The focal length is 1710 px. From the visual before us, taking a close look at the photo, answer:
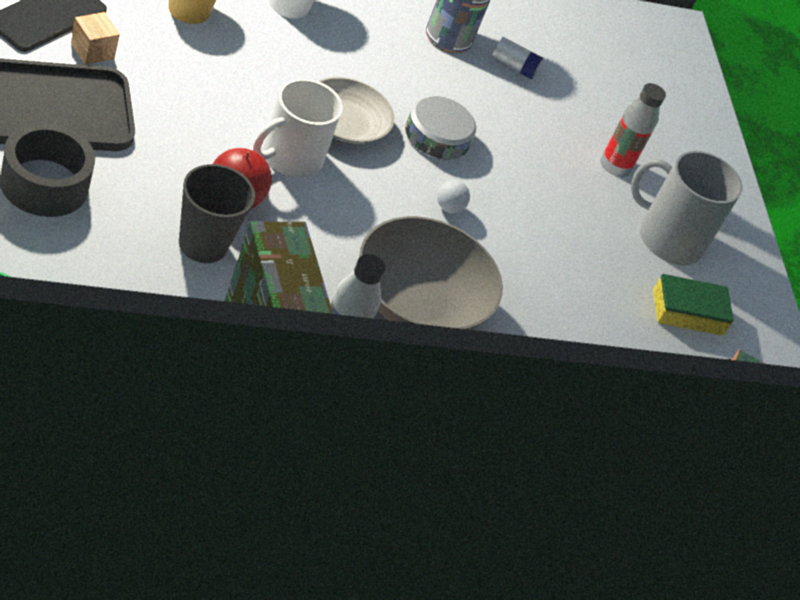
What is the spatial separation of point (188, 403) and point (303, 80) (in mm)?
821

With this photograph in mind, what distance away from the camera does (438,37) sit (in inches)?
88.14

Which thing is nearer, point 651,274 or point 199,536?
point 199,536

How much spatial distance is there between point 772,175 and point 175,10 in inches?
73.23

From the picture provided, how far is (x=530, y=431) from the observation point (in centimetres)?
131.7

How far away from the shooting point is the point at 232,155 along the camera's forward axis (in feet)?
6.288

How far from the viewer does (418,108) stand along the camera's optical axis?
2.107 meters

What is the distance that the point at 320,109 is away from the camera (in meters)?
2.026

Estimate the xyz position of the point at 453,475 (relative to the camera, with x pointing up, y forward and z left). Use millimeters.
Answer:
(-139, 1352, -42)

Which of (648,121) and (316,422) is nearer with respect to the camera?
(316,422)

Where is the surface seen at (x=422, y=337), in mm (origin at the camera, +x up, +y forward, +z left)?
(-27, 1228, -16)

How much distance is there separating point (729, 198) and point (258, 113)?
58.4cm

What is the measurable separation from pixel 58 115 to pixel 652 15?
91.4 centimetres

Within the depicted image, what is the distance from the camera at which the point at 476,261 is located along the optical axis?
1.961m

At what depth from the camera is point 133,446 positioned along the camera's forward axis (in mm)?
1283

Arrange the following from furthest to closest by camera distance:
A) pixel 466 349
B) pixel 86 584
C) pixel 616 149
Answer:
pixel 616 149 > pixel 86 584 > pixel 466 349

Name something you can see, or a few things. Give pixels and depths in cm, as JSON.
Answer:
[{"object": "cube", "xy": [95, 38], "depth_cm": 201.5}]

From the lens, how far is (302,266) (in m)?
1.486
